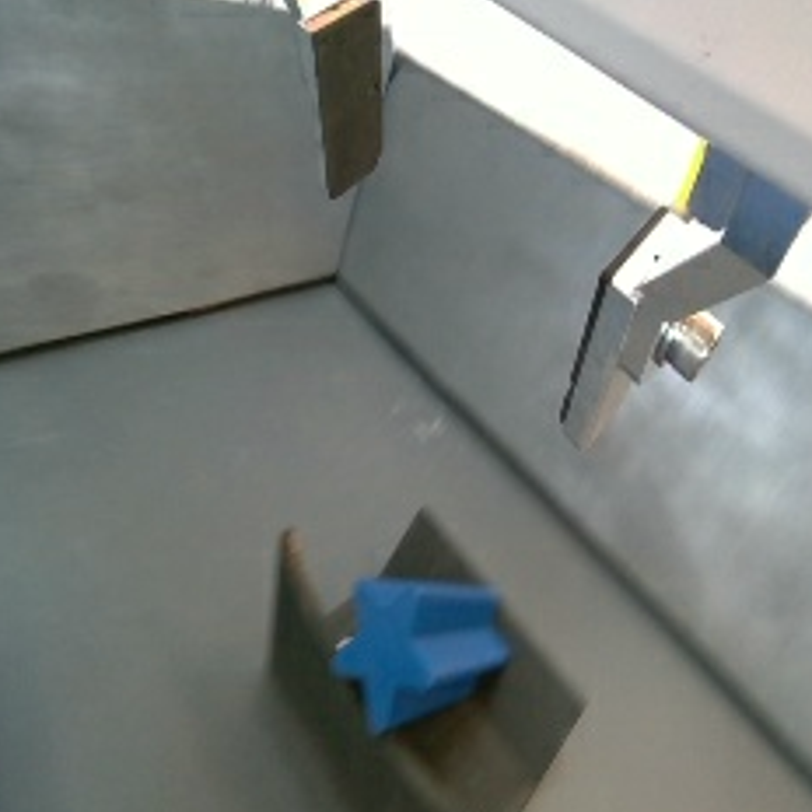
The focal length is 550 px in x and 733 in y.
What's the peg at [421, 645]'s width? [mm] Answer in a sentence. Answer: The peg at [421, 645] is roughly 58 millimetres across.
How far does the fixture at [481, 761] lie from the point of view of this shot? [mm] Answer in a sentence. Answer: Measured from the camera, the fixture at [481, 761] is 269 millimetres away.
Not the pixel distance, the real one: how far is the peg at [421, 645] from the fixture at [481, 761]? [mm] Answer in a sentence. Answer: The peg at [421, 645] and the fixture at [481, 761] are 92 millimetres apart.
